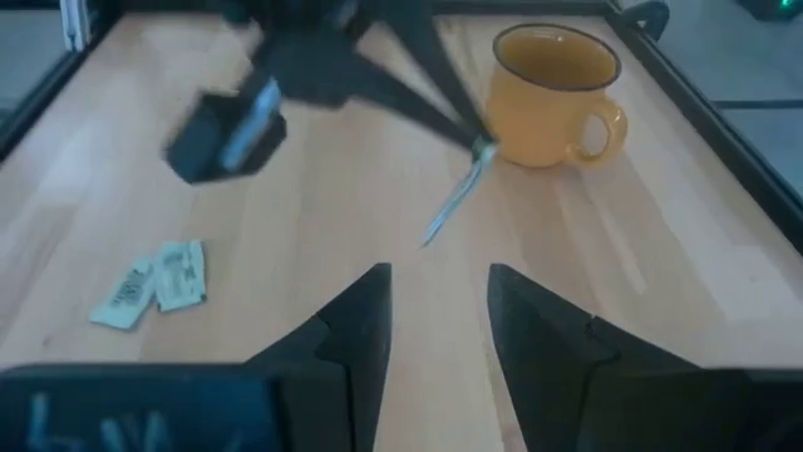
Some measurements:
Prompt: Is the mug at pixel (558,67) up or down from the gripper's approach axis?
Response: up

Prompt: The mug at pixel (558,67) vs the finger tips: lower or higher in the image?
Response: higher

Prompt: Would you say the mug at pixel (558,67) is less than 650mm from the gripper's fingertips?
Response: yes

